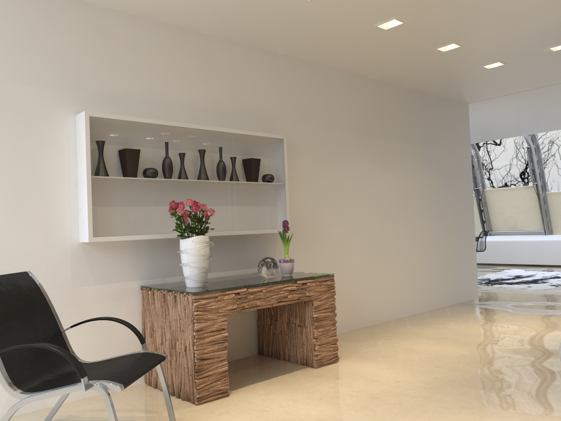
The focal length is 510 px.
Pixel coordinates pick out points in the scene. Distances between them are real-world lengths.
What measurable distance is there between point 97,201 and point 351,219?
2.96 meters

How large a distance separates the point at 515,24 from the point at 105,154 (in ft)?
12.2

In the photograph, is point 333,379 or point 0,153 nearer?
point 0,153

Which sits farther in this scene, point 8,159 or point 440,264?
point 440,264

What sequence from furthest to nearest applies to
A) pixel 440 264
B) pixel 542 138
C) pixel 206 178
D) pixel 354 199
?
1. pixel 542 138
2. pixel 440 264
3. pixel 354 199
4. pixel 206 178

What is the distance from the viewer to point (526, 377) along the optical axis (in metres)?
3.70

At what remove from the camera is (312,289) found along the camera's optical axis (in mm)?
4153

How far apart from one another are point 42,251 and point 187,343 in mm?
1185

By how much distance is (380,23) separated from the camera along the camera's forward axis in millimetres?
4448

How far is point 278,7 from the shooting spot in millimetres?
4045

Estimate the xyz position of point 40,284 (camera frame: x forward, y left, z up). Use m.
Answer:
(3.21, 1.51, -0.46)

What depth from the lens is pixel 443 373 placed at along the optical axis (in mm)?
3872

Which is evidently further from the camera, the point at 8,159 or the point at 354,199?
the point at 354,199

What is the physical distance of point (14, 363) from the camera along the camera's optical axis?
8.77 feet

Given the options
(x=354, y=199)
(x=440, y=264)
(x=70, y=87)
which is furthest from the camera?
(x=440, y=264)

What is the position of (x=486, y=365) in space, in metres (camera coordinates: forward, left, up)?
(4.03, -1.64, -1.23)

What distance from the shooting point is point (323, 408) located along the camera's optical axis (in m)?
3.25

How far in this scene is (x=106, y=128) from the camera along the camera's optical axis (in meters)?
3.70

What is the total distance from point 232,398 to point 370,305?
272 cm

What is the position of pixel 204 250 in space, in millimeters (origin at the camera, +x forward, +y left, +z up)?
(3725, 550, -292)

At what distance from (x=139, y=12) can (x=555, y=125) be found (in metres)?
8.56

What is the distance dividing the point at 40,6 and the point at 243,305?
8.37ft

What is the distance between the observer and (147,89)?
4.12 m
